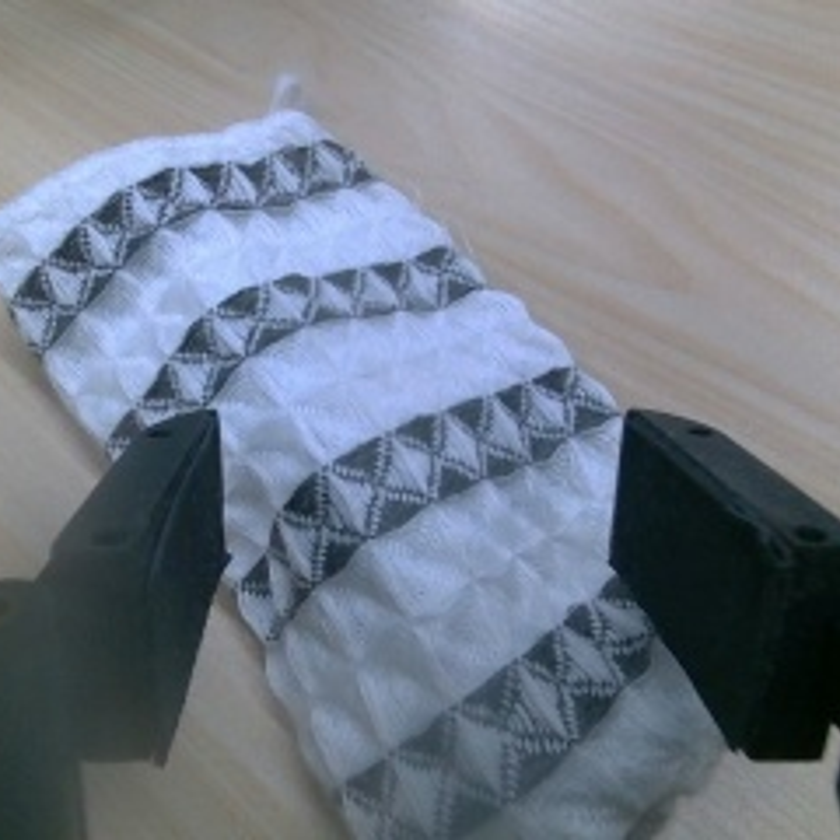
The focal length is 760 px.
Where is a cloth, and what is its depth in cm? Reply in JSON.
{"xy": [222, 274], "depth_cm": 13.2}
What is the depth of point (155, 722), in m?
0.071
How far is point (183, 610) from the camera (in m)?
0.078
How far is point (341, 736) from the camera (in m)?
0.106
